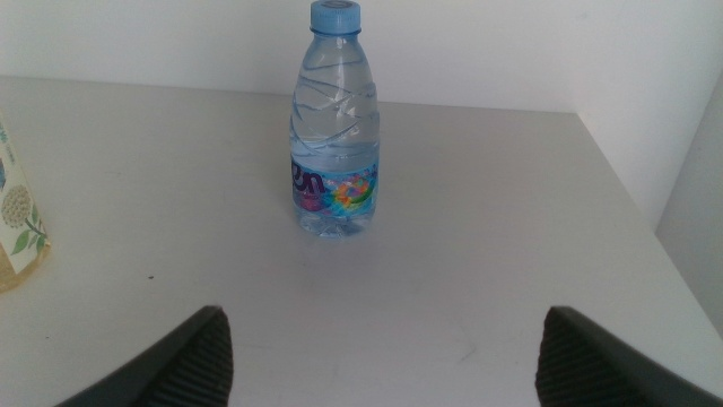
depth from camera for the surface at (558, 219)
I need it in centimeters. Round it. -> 43 cm.
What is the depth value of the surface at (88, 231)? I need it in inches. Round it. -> 15 in.
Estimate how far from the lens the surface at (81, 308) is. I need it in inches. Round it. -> 12 in.
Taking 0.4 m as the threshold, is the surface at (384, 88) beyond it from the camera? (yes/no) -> Yes.
